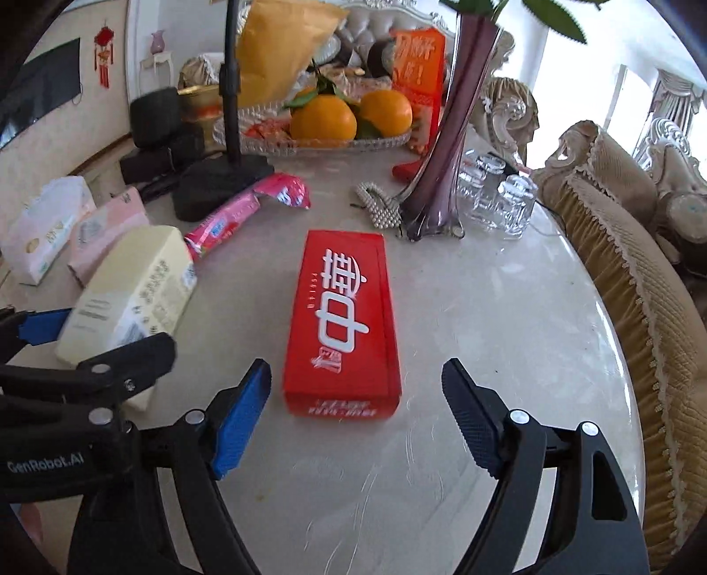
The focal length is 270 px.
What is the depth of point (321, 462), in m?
0.103
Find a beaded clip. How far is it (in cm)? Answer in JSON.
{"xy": [380, 208], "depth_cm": 22.9}
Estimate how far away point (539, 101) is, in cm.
145.0
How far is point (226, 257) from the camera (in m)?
0.181
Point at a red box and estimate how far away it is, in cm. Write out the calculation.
Location: (343, 323)
Opposite edges: (291, 323), (393, 325)
Apparent span = √((393 - 291)² + (325 - 323)²) = 102 px
True span ≈ 4.4 cm
Depth = focal length · true span / apparent span = 270 · 4.4 / 102 = 11.6 cm
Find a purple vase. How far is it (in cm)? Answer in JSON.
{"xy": [446, 132], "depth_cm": 17.2}
